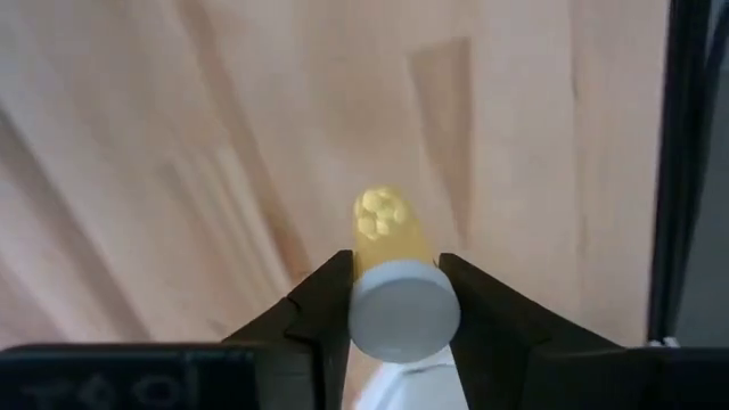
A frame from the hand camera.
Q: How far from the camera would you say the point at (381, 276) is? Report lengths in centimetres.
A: 8.0
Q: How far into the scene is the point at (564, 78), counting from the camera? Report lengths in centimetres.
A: 19.7
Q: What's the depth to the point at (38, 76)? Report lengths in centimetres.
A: 16.2
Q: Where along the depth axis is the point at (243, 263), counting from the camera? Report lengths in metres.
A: 0.209
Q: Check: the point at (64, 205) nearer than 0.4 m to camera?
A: yes
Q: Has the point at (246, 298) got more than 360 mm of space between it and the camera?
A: no
